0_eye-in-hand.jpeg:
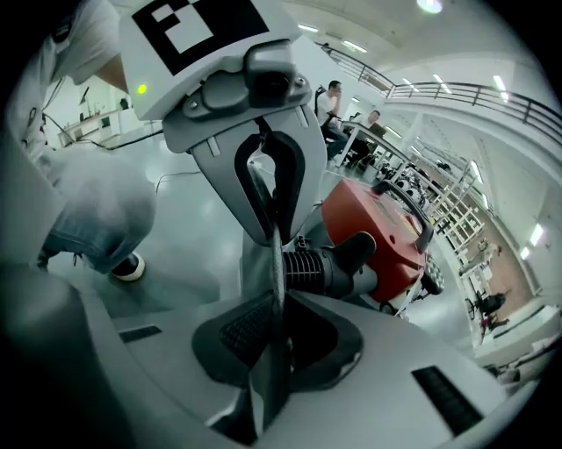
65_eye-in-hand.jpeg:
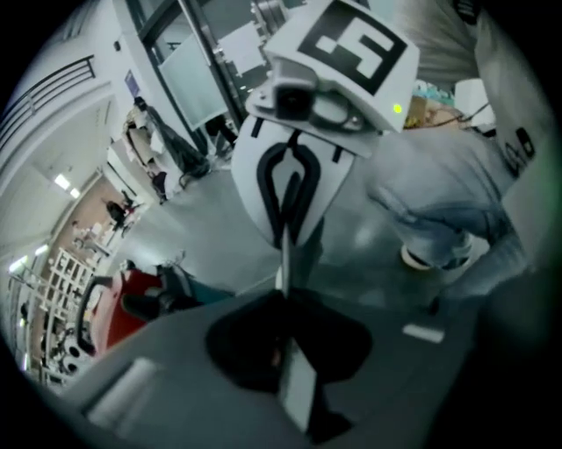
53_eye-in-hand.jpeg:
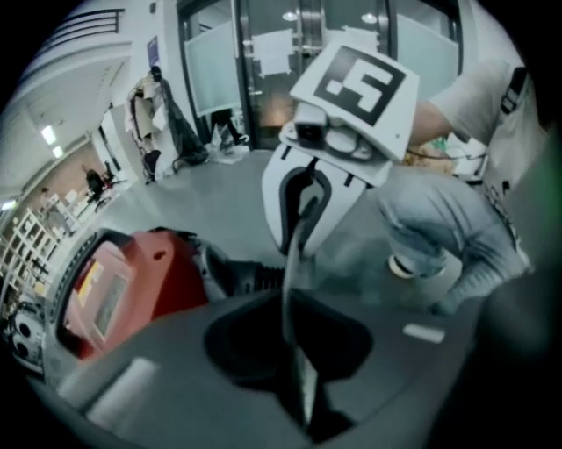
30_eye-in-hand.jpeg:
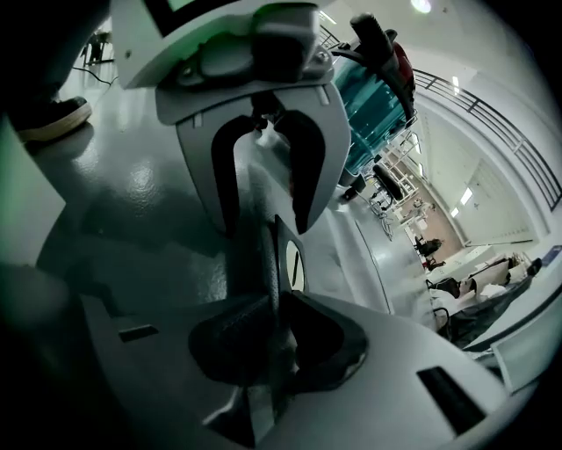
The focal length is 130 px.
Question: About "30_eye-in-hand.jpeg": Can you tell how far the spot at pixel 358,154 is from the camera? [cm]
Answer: 30.2 cm

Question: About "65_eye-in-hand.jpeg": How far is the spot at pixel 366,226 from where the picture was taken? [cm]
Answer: 53.1 cm

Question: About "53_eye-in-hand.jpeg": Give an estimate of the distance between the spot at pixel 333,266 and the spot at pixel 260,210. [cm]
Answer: 50.6 cm

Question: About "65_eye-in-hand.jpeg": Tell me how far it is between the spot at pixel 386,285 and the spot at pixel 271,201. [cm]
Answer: 50.8 cm

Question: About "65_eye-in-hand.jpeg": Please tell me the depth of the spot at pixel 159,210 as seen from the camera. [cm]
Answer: 150.4 cm

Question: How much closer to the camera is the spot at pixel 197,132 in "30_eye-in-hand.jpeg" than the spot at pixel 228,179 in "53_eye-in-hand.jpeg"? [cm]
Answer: 102.4 cm

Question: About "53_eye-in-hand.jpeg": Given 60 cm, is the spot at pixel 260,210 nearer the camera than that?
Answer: no

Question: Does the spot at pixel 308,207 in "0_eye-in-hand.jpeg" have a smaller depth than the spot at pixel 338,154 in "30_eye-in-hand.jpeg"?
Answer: no

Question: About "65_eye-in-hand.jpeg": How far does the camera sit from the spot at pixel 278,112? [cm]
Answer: 10.1 cm

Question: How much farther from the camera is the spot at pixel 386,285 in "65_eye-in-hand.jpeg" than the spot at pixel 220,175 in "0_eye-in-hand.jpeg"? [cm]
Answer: 26.8 cm

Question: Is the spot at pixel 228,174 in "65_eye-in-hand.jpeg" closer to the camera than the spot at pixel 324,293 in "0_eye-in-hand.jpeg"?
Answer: no

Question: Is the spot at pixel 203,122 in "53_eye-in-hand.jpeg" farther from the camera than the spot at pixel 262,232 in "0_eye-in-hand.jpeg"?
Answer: yes

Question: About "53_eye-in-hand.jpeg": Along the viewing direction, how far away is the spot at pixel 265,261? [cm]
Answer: 55.4 cm

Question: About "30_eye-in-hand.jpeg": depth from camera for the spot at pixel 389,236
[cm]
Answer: 62.8 cm

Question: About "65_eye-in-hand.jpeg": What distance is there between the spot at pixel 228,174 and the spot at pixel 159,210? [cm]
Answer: 124.4 cm

